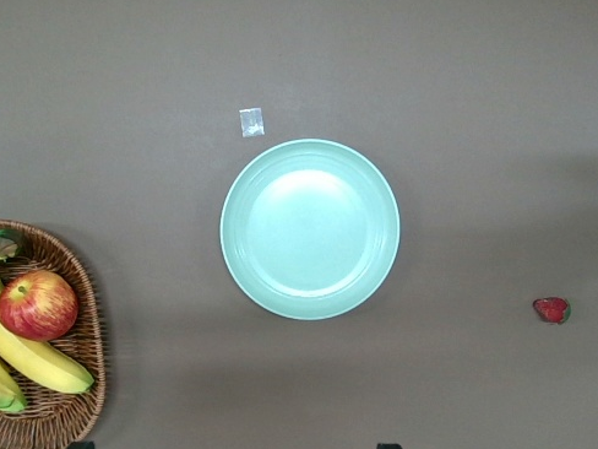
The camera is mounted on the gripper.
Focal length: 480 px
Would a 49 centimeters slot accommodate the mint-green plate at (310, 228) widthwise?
Yes.

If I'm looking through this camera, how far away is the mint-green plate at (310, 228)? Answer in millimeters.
541 millimeters.

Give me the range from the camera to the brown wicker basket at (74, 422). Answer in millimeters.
553 millimeters.

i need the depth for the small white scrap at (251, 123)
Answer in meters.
0.529 meters.

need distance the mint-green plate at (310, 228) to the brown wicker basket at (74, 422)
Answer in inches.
14.0 inches.

